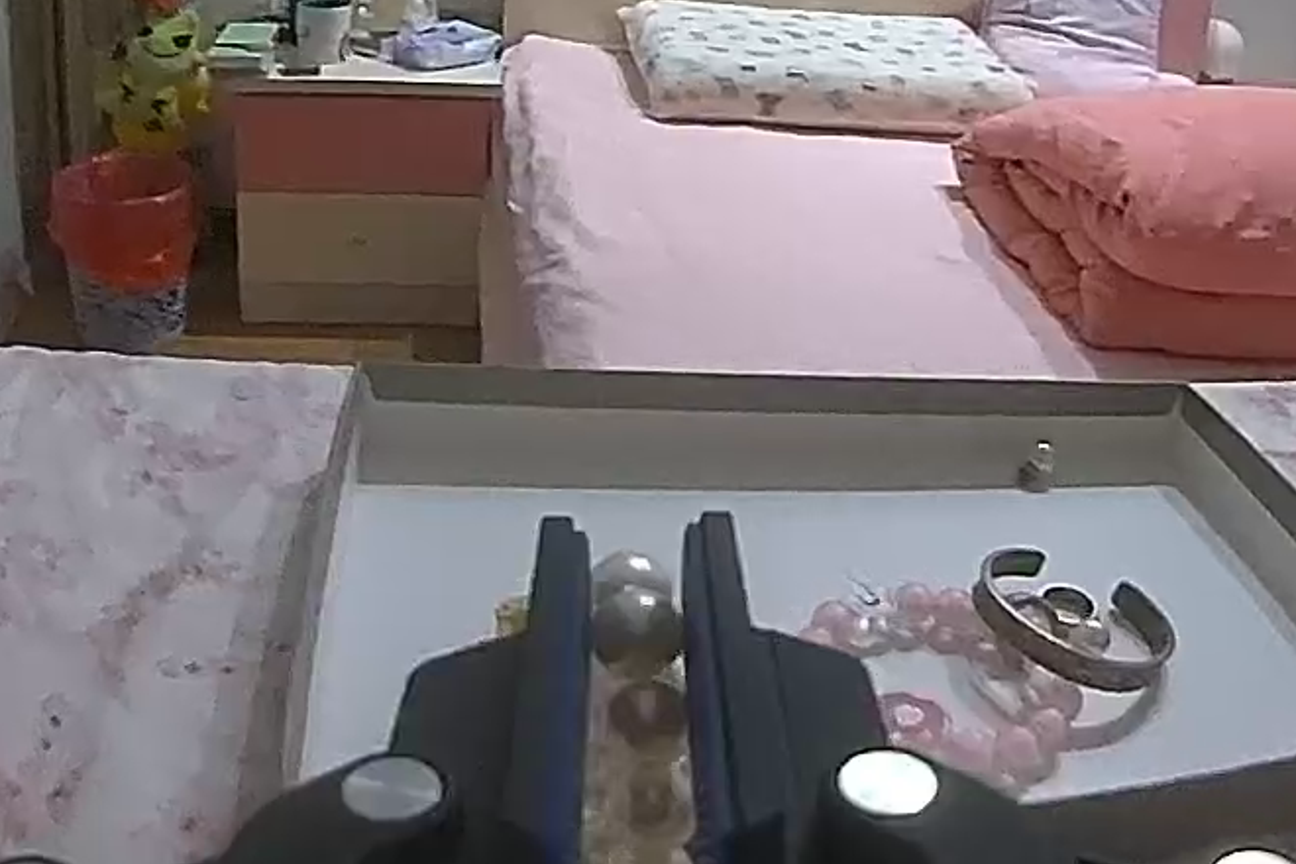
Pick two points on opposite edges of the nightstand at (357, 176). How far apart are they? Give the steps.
True size ≈ 46.1 cm
Edges: (356, 322), (359, 59)
Apparent size = √((359 − 356)² + (322 − 59)²) = 263 px
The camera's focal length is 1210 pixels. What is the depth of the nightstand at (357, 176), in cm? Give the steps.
Distance = focal length × true size / apparent size = 1210 × 46.1 / 263 = 212.1 cm
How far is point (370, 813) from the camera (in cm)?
7.3
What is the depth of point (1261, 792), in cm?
25.9
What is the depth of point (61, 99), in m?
2.136
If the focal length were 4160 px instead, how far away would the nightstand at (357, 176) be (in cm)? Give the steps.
Distance = focal length × true size / apparent size = 4160 × 46.1 / 263 = 729.2 cm
